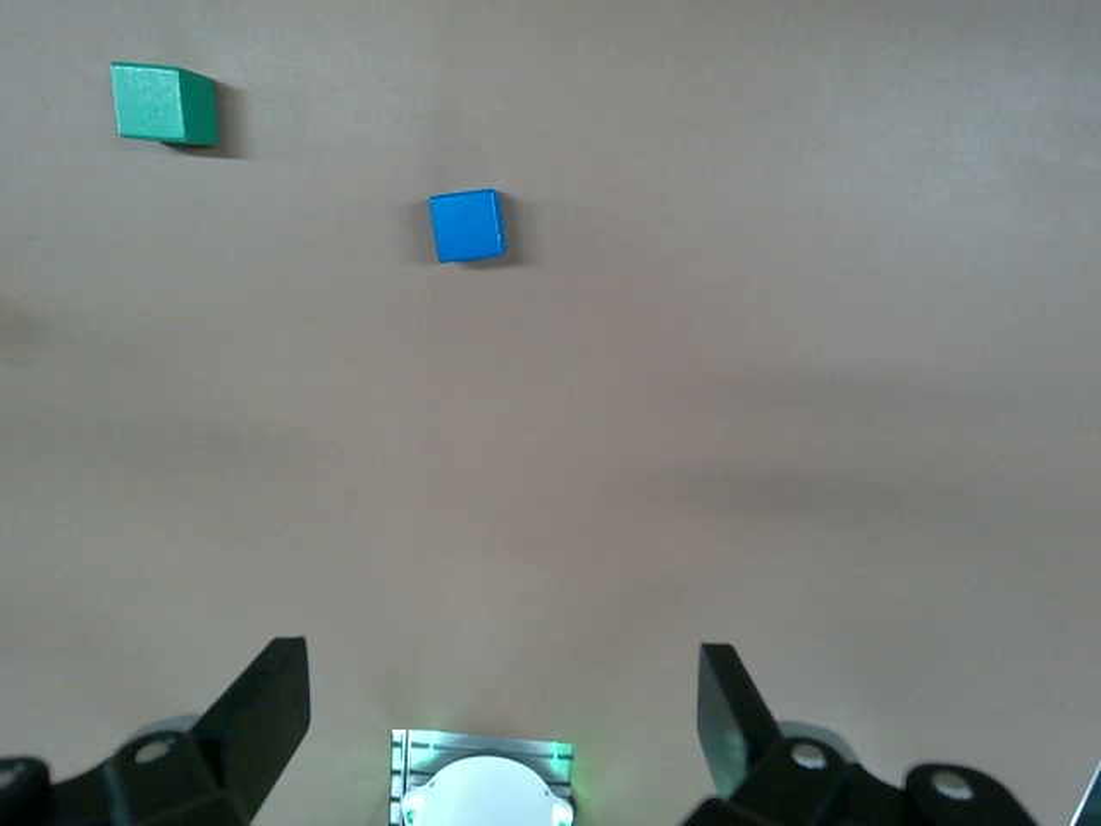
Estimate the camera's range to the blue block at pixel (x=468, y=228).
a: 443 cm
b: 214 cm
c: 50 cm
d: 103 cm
c
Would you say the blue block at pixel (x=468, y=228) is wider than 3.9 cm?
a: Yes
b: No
a
